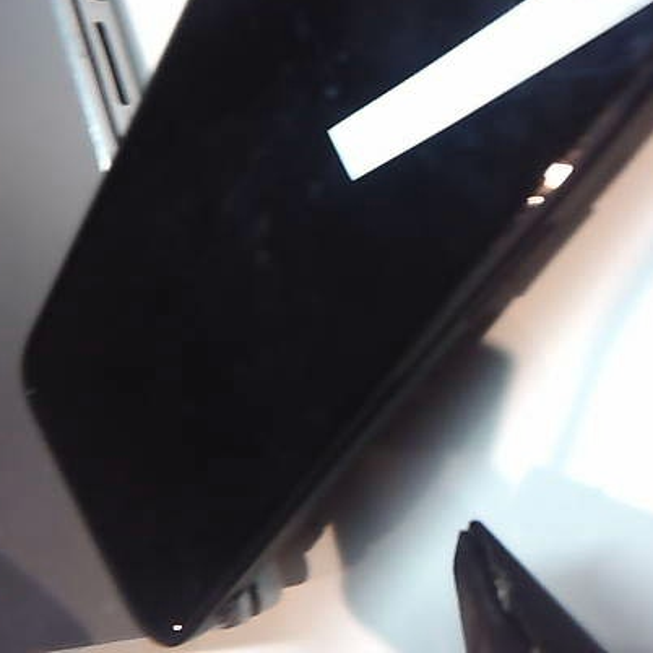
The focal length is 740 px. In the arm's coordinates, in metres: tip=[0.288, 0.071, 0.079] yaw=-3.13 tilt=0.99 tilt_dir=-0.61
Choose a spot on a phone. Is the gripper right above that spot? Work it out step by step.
Phone: at (390, 198)
Going straight down, the gripper lands at: (430, 479)
Gap right in the image ≈ 0.010 m (measured parallel to the ground, though from here the point appears left of the landing spot)
Gap up in the image ≈ 0.046 m
Image right, in the arm's axes = (cos(yaw), sin(yaw)) = (cos(-3.13), sin(-3.13)) = (-1.000, -0.012)
Image up, in the arm's axes = (-sin(yaw), cos(yaw)) = (0.012, -1.000)
Move = gap right * image right + gap up * image up = 0.010 * (-1.000, -0.012) + 0.046 * (0.012, -1.000) = (-0.009, -0.046) m
Target = tip + move = (0.288, 0.071) + (-0.009, -0.046) = (0.279, 0.025) m
Distance to move = sqrt((-0.009)^2 + (-0.046)^2) = 0.047 m
Lined up (within 0.02 m)? 0.047 >= 0.02, so no
